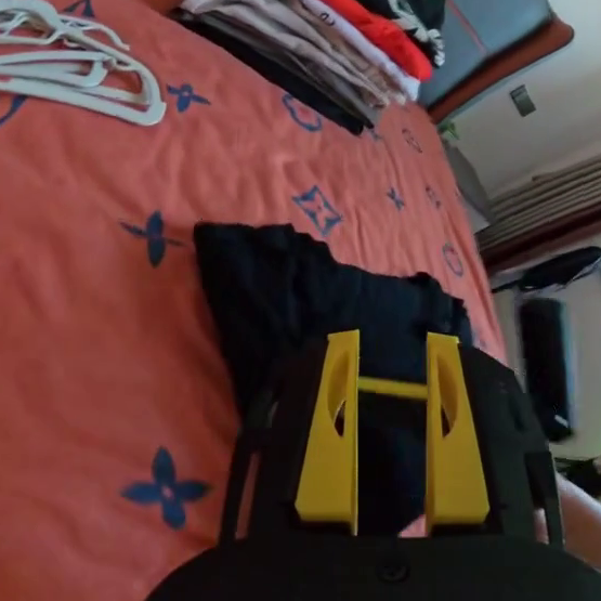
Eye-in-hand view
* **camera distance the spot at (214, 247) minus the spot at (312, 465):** 6.0 in
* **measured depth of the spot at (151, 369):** 7.1 in
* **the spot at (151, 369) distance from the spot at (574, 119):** 77.1 in
